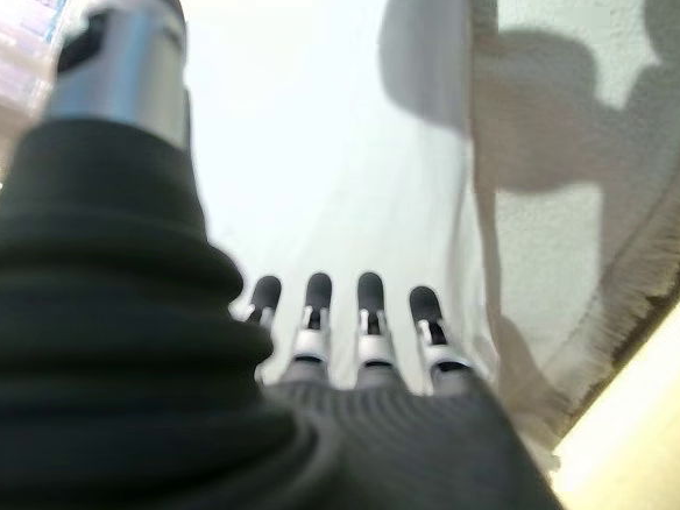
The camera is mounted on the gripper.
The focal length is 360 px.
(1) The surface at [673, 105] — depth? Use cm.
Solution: 30.9 cm
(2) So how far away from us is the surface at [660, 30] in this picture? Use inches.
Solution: 11.8 in
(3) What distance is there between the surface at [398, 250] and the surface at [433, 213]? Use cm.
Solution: 4.7 cm
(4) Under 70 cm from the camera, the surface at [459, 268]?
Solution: yes
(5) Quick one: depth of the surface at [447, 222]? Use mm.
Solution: 332 mm
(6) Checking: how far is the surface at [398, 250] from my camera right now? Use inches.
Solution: 13.4 in
